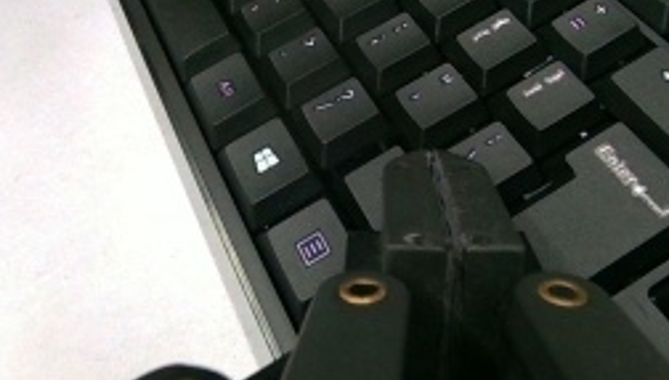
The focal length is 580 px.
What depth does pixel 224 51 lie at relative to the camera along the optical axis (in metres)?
0.148

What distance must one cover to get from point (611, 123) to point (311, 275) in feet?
0.221

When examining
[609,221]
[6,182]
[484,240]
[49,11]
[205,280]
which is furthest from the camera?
[49,11]

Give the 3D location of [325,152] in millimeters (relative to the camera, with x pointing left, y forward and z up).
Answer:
(2, 124, 8)

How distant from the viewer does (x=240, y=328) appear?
12.9 centimetres

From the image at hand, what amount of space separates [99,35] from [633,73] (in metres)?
0.155

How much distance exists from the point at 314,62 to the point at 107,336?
78 mm

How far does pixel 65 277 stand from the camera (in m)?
0.146

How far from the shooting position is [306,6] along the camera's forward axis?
5.97 inches

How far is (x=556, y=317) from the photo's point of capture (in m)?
0.062

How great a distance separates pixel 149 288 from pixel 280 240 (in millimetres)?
41

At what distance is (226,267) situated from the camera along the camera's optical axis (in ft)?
0.451

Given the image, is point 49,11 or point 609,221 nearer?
point 609,221

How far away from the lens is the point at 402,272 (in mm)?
72

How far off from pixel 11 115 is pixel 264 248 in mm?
105

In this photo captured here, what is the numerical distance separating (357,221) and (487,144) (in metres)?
0.031

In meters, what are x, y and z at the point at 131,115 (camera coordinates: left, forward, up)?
(0.057, 0.167, 0.021)

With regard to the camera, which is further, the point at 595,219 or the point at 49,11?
the point at 49,11

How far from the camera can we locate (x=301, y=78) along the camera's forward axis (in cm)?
13.4

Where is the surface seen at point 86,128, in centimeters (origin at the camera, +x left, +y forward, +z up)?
(7.0, 16.8, 1.8)

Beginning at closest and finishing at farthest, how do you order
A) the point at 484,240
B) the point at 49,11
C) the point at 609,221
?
1. the point at 484,240
2. the point at 609,221
3. the point at 49,11

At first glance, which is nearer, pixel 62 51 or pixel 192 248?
pixel 192 248

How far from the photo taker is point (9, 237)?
15.6cm
